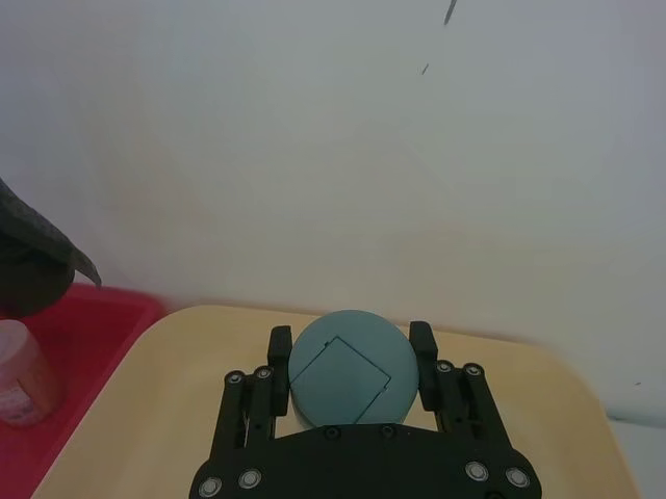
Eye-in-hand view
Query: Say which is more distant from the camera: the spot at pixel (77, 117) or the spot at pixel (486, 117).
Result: The spot at pixel (77, 117).
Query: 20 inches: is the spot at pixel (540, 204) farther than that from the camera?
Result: No.
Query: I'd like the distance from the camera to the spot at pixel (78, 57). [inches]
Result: 10.0 inches.
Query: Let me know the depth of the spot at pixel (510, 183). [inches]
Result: 10.2 inches.
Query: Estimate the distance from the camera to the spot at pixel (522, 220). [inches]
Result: 10.8 inches.
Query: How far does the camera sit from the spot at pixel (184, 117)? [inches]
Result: 10.6 inches.
